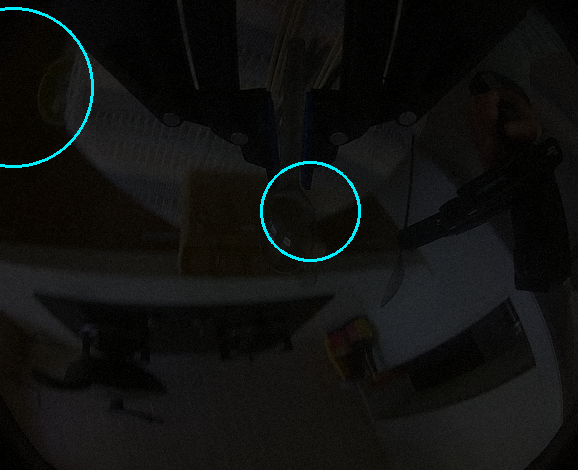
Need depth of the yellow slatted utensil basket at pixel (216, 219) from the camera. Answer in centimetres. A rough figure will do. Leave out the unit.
25
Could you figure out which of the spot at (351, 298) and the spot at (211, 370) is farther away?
spot at (211, 370)
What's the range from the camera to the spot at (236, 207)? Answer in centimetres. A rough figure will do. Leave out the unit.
28
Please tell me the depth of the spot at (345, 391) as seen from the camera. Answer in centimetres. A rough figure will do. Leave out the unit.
80
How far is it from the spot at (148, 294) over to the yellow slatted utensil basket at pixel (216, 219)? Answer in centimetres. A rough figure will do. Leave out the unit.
21
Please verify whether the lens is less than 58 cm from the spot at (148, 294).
Yes.
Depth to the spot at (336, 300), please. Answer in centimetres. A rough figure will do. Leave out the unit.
58
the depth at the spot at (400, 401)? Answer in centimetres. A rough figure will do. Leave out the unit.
78
